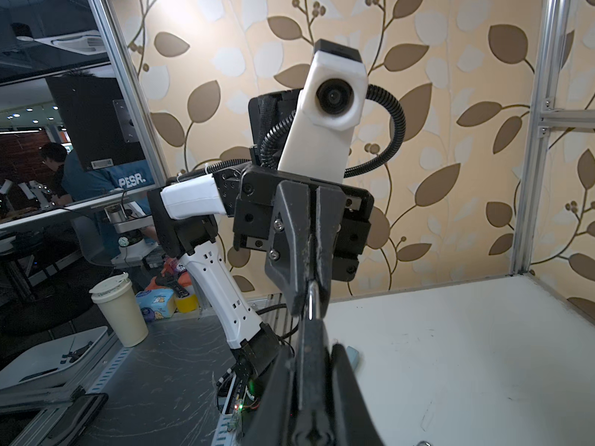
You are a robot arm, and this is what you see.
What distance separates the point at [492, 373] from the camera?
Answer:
~19.2 inches
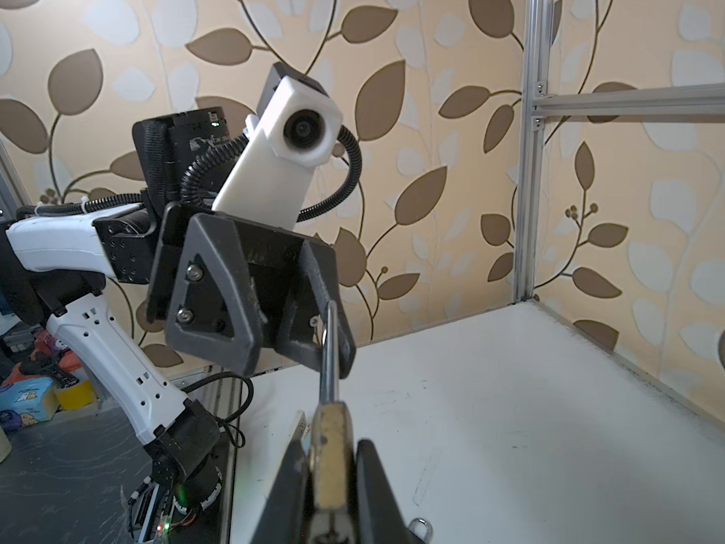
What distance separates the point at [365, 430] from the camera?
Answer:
~23.4 inches
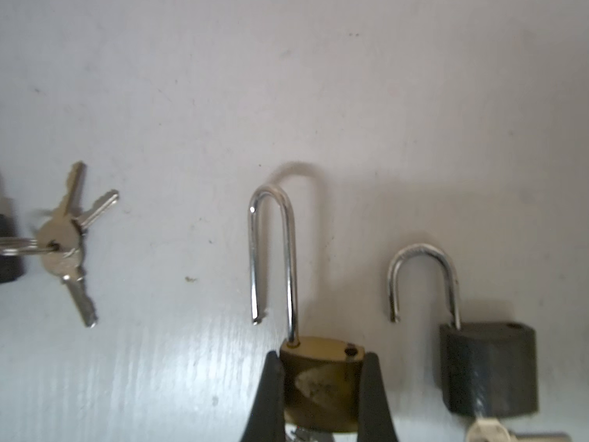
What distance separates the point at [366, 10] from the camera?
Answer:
~4.1 inches
